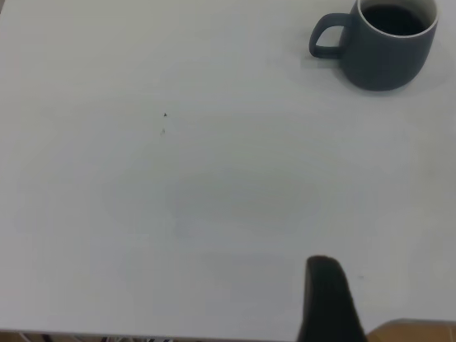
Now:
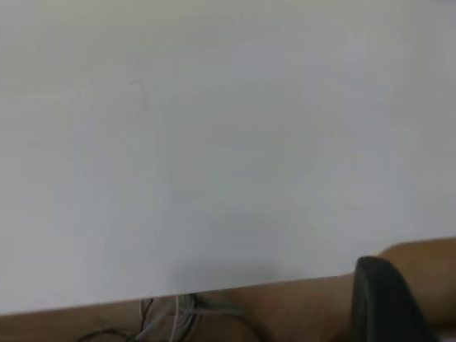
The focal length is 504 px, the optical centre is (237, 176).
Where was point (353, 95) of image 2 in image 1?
[368, 166]
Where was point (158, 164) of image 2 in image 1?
[161, 196]
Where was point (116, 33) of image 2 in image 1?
[150, 76]
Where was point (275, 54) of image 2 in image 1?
[297, 118]
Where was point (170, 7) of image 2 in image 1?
[206, 63]
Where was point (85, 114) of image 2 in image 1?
[101, 139]
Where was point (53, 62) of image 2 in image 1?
[83, 89]
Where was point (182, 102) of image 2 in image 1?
[199, 144]
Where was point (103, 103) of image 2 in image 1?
[121, 132]
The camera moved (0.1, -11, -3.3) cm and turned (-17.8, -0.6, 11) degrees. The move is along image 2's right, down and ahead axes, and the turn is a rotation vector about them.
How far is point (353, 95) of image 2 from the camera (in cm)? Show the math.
Same point in image 1: (368, 166)
Lens distortion: small
Without the rotation = (368, 166) rotated by (17.8, 0.6, -11) degrees = (362, -24)
Shift in y = -24 - 95 = -119 px
Pixels from centre = -24 - 176 = -200 px
Depth = (focal length × move down - pixels from centre × move ahead) / shift = (504 × (-11) - (-200) × (-3.3)) / (-119) = (-5544 - 660) / (-119) = -6204 / (-119) = 52.1 cm
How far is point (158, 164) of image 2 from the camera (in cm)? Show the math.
Same point in image 1: (161, 196)
Lens distortion: small
Without the rotation = (161, 196) rotated by (17.8, 0.6, -11) degrees = (154, 52)
Shift in y = 52 - 164 = -112 px
Pixels from centre = 52 - 176 = -124 px
Depth = (focal length × move down - pixels from centre × move ahead) / shift = (504 × (-11) - (-124) × (-3.3)) / (-112) = (-5544 - 409.2) / (-112) = -5953.2 / (-112) = 53.2 cm
